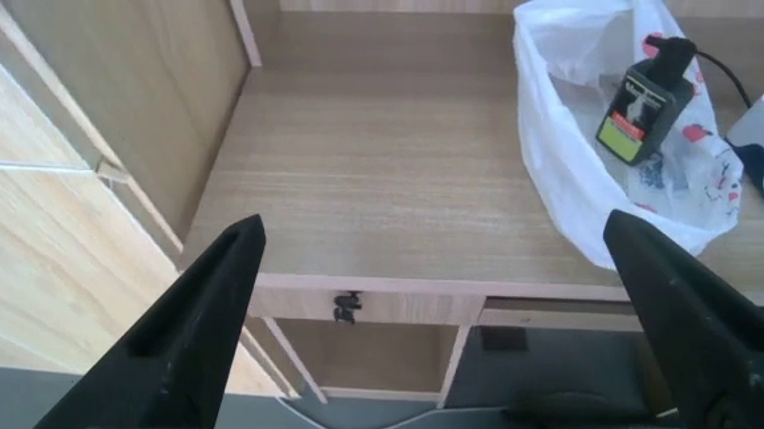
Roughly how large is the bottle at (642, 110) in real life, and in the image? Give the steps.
Actual size ~ 12.8 cm
Endpoints: (616, 156), (686, 39)
Apparent size = sqrt((686 - 616)**2 + (156 - 39)**2) = 136 px
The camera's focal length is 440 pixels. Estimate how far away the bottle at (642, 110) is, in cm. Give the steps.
Depth = focal length * actual size / apparent size = 440 * 12.8 / 136 = 41.4 cm
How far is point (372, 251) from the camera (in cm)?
42.6
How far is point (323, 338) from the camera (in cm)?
94.0
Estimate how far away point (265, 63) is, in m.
0.588
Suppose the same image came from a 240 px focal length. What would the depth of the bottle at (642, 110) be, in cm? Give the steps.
Depth = focal length * actual size / apparent size = 240 * 12.8 / 136 = 22.6 cm
